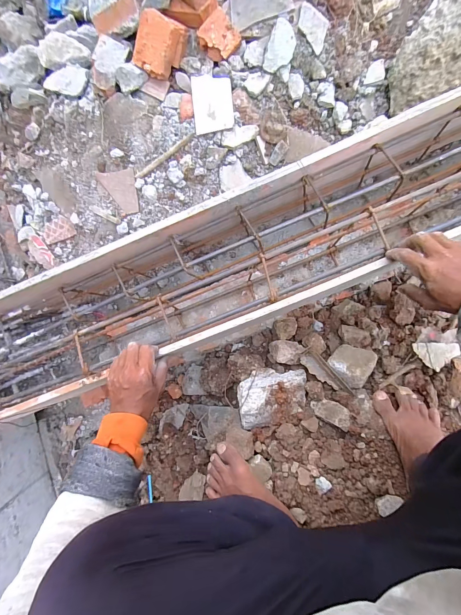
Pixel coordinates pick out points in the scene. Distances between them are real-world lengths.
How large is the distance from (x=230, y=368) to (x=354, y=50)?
0.790 meters

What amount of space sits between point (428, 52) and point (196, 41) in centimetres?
51.2

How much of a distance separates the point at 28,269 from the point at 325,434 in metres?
0.961

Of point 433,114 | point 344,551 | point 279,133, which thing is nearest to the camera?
point 344,551

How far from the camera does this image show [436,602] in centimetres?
21.6

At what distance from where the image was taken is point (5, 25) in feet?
2.520

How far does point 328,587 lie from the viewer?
0.910ft

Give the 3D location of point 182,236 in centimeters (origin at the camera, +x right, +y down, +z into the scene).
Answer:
(-10.3, -15.2, 61.2)

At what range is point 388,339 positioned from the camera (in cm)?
60.1

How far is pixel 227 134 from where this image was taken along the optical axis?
2.299ft

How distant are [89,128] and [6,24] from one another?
37.1 centimetres

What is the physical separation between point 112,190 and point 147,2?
40.9 centimetres

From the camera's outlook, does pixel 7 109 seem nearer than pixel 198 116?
No

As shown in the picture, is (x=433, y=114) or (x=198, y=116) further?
(x=198, y=116)

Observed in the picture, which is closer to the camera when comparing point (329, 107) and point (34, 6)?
point (329, 107)

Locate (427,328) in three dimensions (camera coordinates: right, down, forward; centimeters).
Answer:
(39.0, 4.2, 56.2)

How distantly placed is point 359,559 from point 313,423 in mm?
274

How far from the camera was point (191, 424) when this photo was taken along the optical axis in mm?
690

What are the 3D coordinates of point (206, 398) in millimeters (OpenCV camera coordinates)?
(-61, 229, 714)

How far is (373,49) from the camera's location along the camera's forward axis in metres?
0.667

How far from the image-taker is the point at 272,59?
64.5 centimetres

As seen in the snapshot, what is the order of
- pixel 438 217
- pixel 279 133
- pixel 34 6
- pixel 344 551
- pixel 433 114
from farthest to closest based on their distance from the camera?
1. pixel 34 6
2. pixel 279 133
3. pixel 438 217
4. pixel 433 114
5. pixel 344 551

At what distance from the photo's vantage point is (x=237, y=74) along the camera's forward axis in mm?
677
